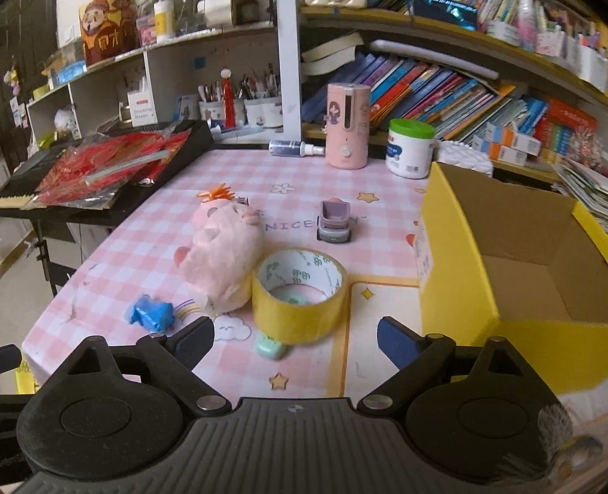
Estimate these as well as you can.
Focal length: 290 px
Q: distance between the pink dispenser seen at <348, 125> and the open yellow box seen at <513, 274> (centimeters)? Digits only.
37.0
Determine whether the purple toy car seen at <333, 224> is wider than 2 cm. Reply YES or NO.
YES
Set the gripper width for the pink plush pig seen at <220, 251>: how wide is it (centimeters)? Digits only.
6.8
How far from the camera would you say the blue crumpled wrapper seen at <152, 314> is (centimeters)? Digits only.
24.8
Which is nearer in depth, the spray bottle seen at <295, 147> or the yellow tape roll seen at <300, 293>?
yellow tape roll
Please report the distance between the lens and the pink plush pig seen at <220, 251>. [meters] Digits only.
0.237
